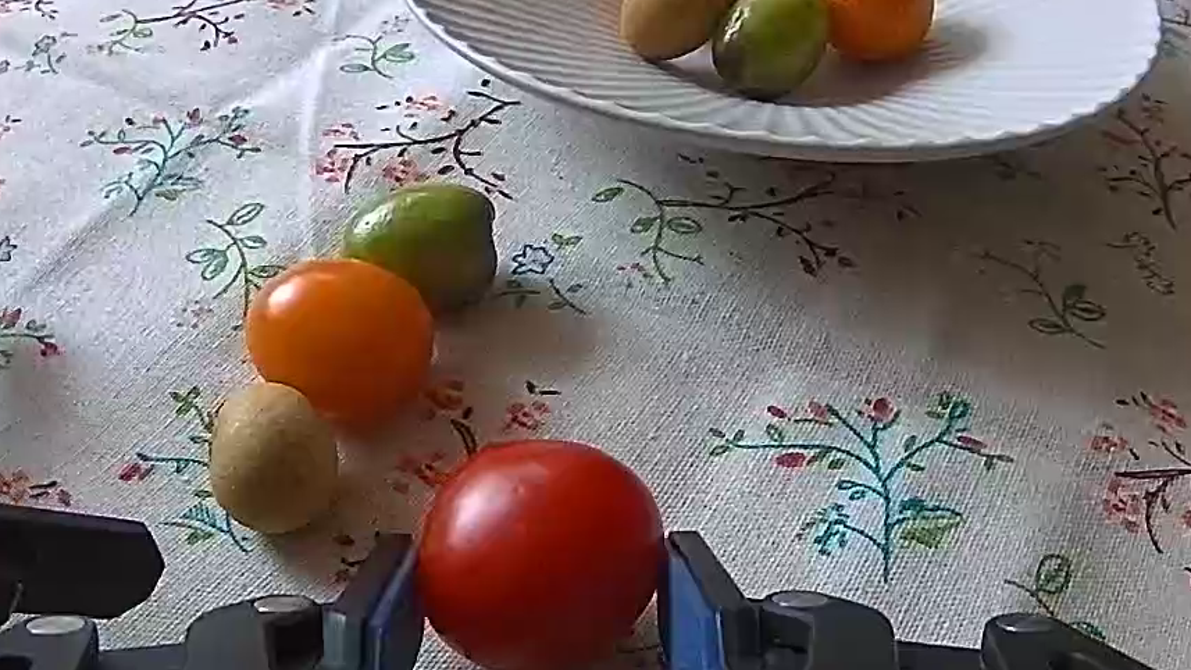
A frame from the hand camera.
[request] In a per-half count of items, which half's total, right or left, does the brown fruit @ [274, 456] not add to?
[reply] Right.
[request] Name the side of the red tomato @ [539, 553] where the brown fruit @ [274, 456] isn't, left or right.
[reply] Right.
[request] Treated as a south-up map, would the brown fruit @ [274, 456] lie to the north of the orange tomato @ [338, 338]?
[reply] Yes.
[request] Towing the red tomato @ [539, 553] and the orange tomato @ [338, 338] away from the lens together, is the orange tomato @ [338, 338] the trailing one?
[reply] No.
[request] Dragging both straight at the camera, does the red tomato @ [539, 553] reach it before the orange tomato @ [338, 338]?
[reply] Yes.
